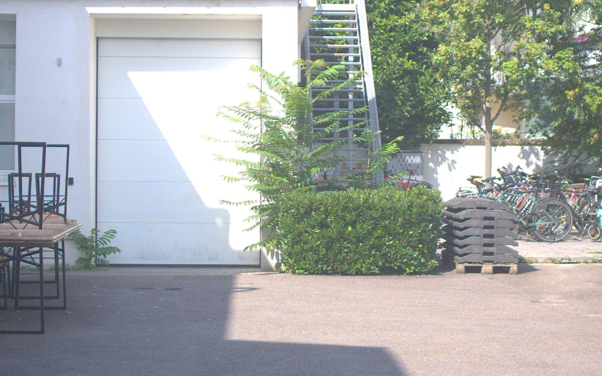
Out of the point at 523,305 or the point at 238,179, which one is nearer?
the point at 523,305

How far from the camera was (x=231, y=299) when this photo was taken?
13.0m

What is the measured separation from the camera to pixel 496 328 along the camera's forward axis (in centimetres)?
1121

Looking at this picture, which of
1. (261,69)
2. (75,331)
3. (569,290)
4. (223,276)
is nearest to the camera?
(75,331)

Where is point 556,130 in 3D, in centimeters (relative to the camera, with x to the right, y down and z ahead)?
(550, -123, 2669)

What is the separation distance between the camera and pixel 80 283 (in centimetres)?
1429

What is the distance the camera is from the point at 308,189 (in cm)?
1703

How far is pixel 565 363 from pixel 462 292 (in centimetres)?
508

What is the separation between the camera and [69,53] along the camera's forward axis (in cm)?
1753

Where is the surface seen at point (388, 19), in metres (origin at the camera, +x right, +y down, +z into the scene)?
(2.01, -3.86, 28.56)

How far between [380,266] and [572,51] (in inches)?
380

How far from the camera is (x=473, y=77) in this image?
24194 millimetres

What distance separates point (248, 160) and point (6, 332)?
27.2 feet

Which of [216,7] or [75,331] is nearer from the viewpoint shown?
[75,331]

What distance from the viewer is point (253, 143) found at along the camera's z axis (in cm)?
1808

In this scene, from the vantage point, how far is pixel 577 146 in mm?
26377

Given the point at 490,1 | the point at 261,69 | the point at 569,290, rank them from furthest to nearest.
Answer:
the point at 490,1 > the point at 261,69 > the point at 569,290

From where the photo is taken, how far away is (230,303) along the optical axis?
12614 mm

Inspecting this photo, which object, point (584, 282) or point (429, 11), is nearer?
point (584, 282)

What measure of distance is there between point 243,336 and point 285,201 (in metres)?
6.52

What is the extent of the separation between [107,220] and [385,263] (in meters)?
4.71

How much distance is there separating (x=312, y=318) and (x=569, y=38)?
669 inches

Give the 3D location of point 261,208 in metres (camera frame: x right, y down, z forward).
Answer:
(-0.58, 0.30, 18.35)
